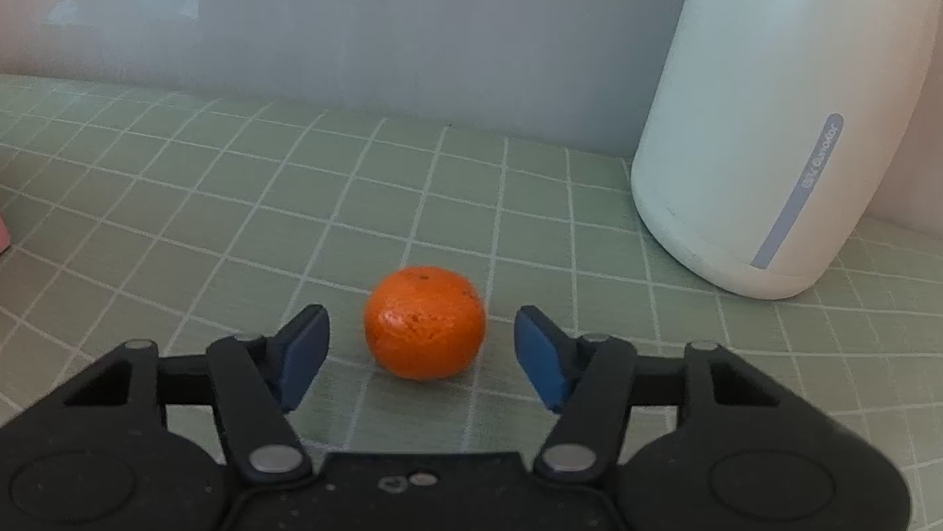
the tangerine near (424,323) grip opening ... 4 cm
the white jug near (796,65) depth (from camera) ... 15 cm
